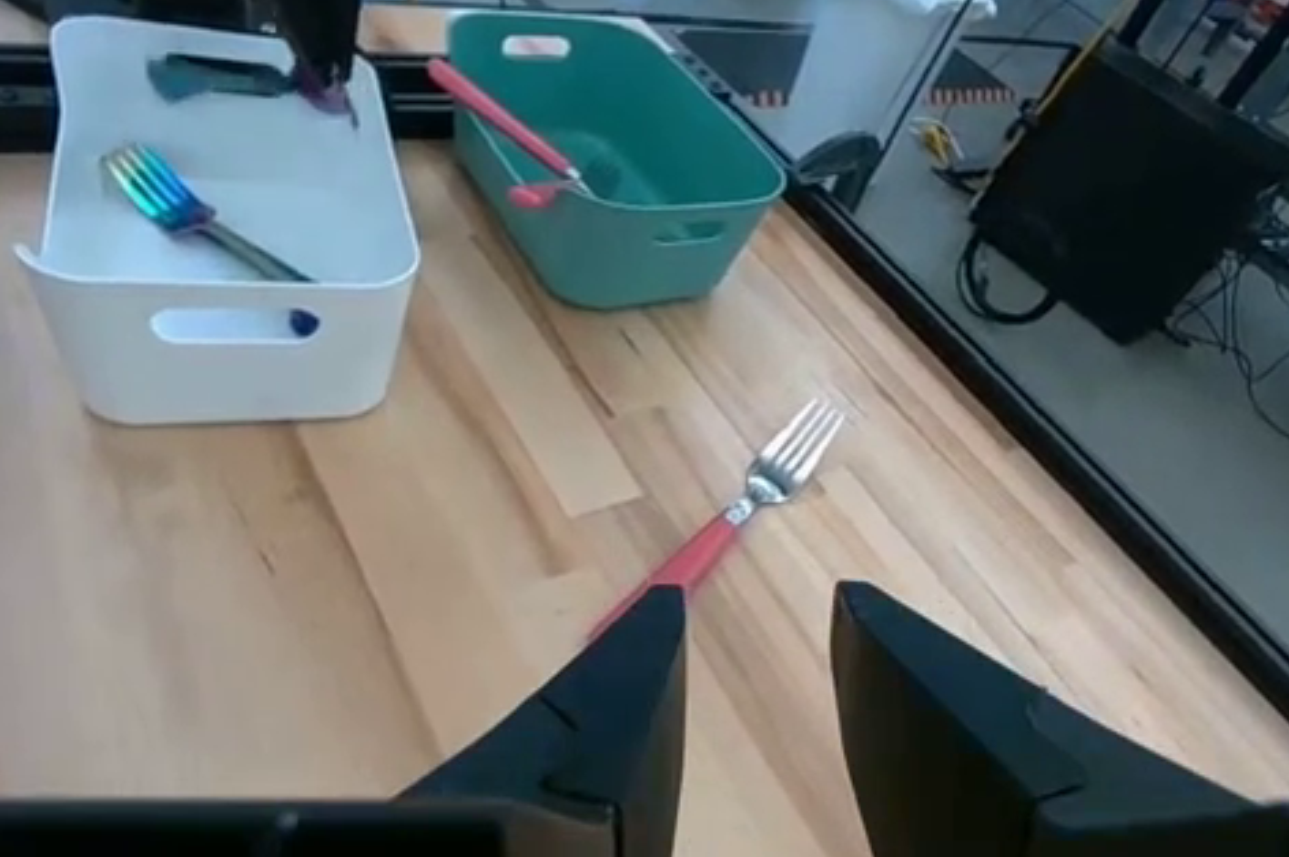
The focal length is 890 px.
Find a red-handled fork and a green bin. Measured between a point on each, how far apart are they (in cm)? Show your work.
Red-handled fork: at (779, 473), depth ≈ 45.3 cm
Green bin: at (632, 249), depth ≈ 46.8 cm
Offset across the image ≈ 14.0 cm
Depth offset = 46.8 - 45.3 = 1.5 cm
Straight-line distance = √(offset across the image² + depth offset²) = √(14.0² + 1.5²) = 14.1 cm
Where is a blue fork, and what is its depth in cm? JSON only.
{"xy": [140, 173], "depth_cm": 43.9}
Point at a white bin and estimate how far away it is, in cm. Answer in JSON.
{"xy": [184, 350], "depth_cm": 33.9}
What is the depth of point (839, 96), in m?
2.309
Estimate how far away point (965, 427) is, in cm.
53.9
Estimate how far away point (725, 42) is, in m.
3.026
